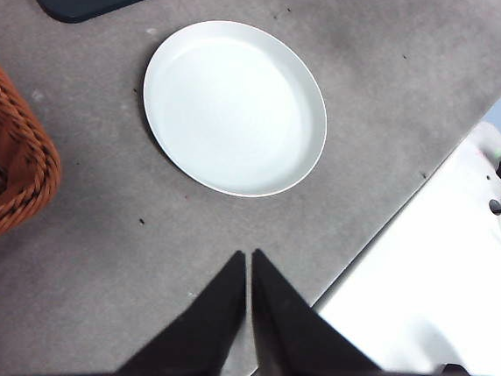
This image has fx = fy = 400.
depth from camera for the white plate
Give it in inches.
15.7 inches
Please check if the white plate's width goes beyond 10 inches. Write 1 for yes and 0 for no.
0
